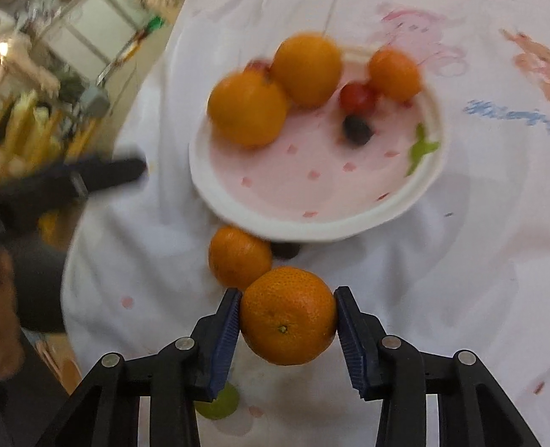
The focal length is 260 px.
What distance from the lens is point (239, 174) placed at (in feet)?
0.65

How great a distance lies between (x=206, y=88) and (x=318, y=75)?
12.3 centimetres

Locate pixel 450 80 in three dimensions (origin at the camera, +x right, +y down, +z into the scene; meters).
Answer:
(0.156, -0.131, 0.168)

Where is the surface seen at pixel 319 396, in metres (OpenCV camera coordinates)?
(0.025, 0.101, 0.127)

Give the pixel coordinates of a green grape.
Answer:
[218,404]

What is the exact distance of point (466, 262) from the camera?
0.13 metres

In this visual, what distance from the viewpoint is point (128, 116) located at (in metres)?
0.27

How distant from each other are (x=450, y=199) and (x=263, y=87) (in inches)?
5.92

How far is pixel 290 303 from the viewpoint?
0.10 meters

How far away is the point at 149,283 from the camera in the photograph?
0.615 feet

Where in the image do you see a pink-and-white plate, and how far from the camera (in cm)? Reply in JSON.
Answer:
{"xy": [282, 226], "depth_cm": 15.7}

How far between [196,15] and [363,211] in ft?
1.33

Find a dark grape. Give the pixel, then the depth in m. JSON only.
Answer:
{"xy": [286, 249], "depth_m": 0.171}

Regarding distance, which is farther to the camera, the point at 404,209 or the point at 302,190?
the point at 302,190

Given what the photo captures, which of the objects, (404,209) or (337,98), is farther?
(337,98)

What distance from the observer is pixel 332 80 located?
0.18m

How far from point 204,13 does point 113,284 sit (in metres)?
0.36

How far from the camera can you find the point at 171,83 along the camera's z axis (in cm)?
23.6

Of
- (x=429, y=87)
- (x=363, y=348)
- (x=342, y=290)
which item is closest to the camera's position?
(x=363, y=348)

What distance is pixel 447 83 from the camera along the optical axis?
0.556 feet

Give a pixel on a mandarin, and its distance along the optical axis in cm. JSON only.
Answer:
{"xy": [288, 315], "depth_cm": 10.1}
